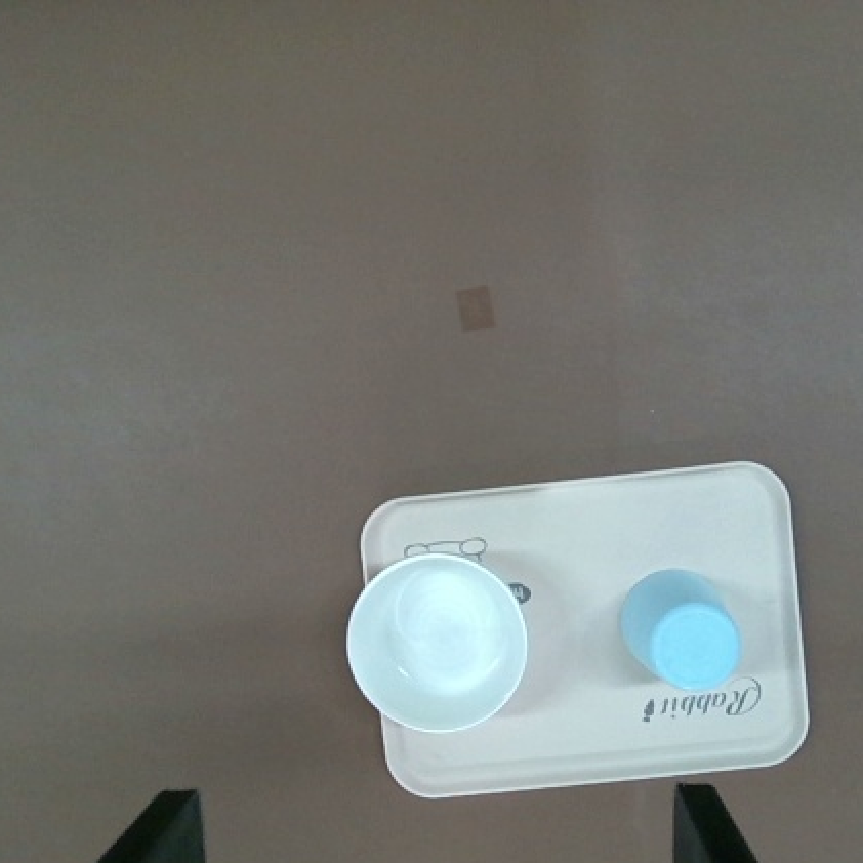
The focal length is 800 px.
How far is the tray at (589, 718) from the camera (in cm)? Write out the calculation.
Actual size ≈ 21.8 cm
Opposite edges: (570, 482), (602, 782)
Size in the image = sqrt((602 - 570)^2 + (782 - 482)^2) = 302 px
Depth = focal length * actual size / size in the image = 800 * 21.8 / 302 = 57.7 cm
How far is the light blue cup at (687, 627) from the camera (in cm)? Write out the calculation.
Actual size ≈ 6.5 cm
Opposite edges: (635, 656), (724, 608)
Size in the image = sqrt((724 - 635)^2 + (656 - 608)^2) = 101 px
Depth = focal length * actual size / size in the image = 800 * 6.5 / 101 = 51.5 cm
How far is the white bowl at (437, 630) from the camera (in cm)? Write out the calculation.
Actual size ≈ 11.8 cm
Opposite edges: (347, 642), (525, 642)
Size in the image = 525 - 347 = 178 px
Depth = focal length * actual size / size in the image = 800 * 11.8 / 178 = 53.0 cm
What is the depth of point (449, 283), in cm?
56.3
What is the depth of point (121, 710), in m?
0.586
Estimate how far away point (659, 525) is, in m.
0.566
